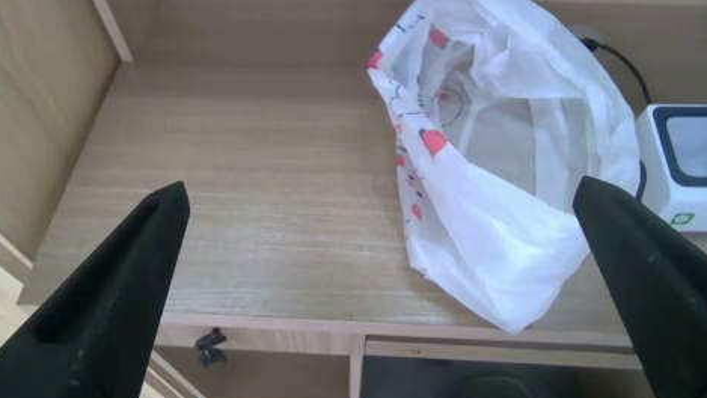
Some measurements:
Seen from the camera, the spot at pixel (x=306, y=195) lies at a depth of 49.5 centimeters.
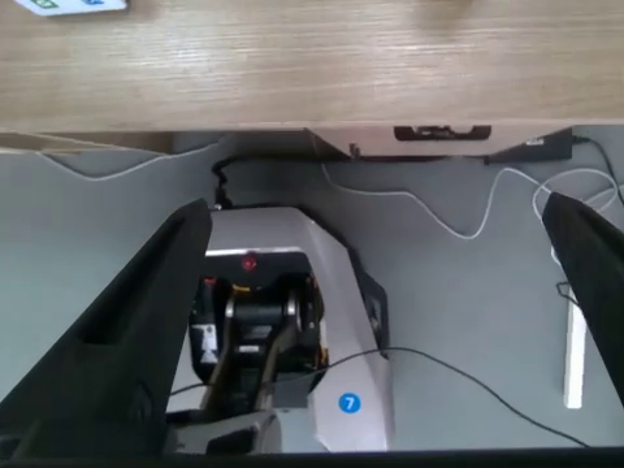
Seen from the camera, the spot at pixel (x=7, y=117) lies at a depth of 44.0 centimeters.
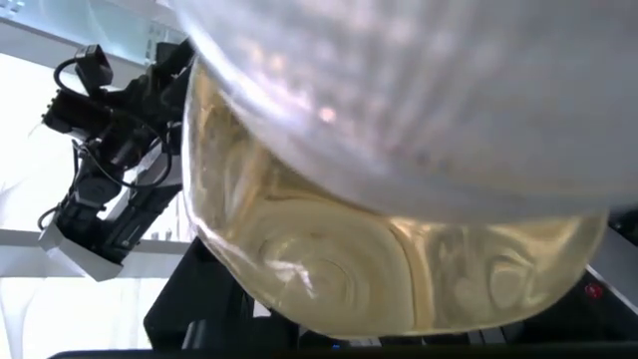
Seen from the camera, the spot at pixel (x=132, y=216) lies at a depth of 48.6 centimeters.
